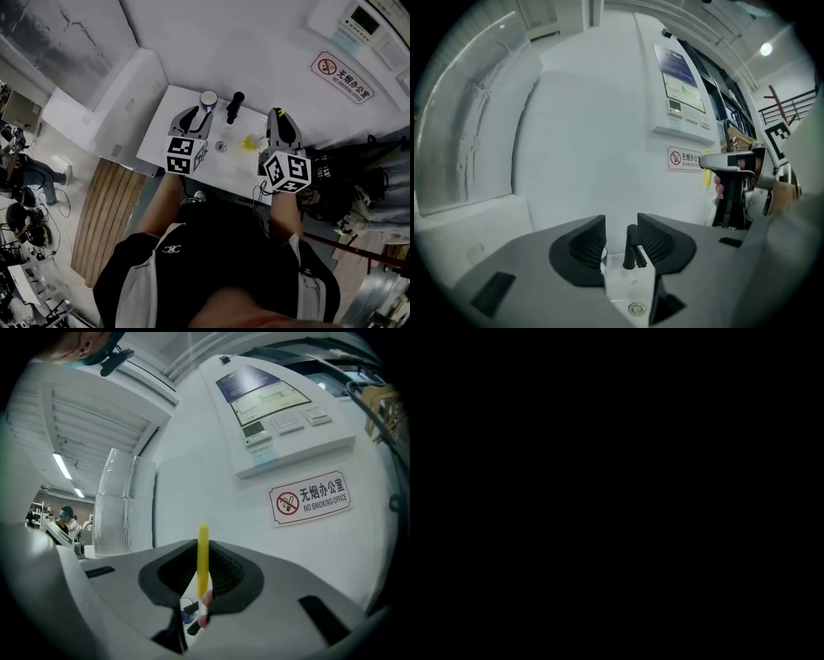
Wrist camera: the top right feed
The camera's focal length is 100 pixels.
[request] How far into the scene is the spot at pixel (572, 139), counting from the camera? Round it.
[reply] 14 in
[request] Give the depth of the spot at pixel (538, 185) relative to the camera. Round it.
[reply] 12 in
[request] Please report the distance between the lens and the spot at pixel (583, 108). Round it.
[reply] 15 in
[request] Estimate the distance between the camera and the spot at pixel (618, 153). Round it.
[reply] 15 in
[request] Depth of the spot at pixel (682, 214) from the viewer? Round it.
[reply] 16 in
[request] I want to know how far the spot at pixel (631, 149) is from the camera. Round it.
[reply] 16 in
[request] What's the camera's distance to the spot at pixel (637, 111)? Round it.
[reply] 16 in
